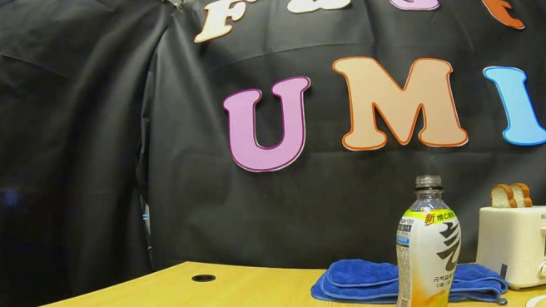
**The point at (344,93) and the point at (174,151): which one is nearer to the camera?**
the point at (344,93)

**In terms of depth, which comes first from the camera: the point at (319,79) or the point at (229,108)?**
the point at (319,79)

**the depth at the point at (454,28)? Answer in centimetres. A rough figure will do.**
71 cm

**What's the camera depth reading for the point at (487,201)? Answer in centimetres. A rough figure will do.**
58 cm

**Estimate the distance from the camera to the point at (479,56). Answer in centimetres. A rough figure will do.**
67 cm

**what is distance between the point at (174,151) and the point at (344,93)
Answer in centimetres. A rough figure will do.**
61 cm

